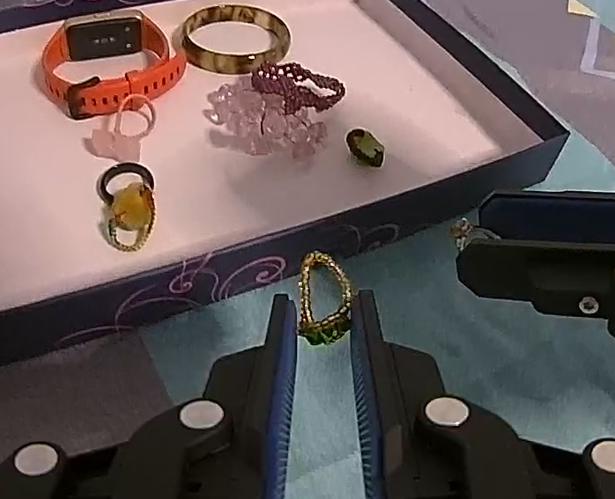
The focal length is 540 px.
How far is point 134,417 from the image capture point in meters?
0.159

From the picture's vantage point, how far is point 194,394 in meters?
0.168

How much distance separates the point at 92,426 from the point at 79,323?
0.108 feet

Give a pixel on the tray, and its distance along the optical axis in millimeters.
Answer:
(138,307), 167 millimeters

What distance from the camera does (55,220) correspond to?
197 millimetres

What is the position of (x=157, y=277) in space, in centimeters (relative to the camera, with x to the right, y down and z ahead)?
(-4.5, 0.9, 15.8)

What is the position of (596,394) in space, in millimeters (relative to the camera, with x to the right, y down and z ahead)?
(108, 59, 181)

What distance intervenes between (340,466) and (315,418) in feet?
0.059

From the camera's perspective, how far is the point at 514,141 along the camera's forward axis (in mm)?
257

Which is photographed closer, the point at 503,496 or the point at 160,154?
the point at 503,496

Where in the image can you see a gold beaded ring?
[312, 286]

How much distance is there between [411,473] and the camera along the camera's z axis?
0.075 m

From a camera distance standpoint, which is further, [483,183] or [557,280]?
[483,183]

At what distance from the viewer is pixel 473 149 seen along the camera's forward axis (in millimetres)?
258

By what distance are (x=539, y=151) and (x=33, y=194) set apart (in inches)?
8.55

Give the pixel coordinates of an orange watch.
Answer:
(112, 65)

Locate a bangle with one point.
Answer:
(217,60)

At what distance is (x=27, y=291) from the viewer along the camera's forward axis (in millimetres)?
176

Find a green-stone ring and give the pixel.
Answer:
(366, 146)

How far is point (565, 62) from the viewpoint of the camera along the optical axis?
32.8 centimetres

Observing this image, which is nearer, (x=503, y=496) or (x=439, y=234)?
(x=503, y=496)

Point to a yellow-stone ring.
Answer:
(128, 209)

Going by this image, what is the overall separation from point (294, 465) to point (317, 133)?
145 mm
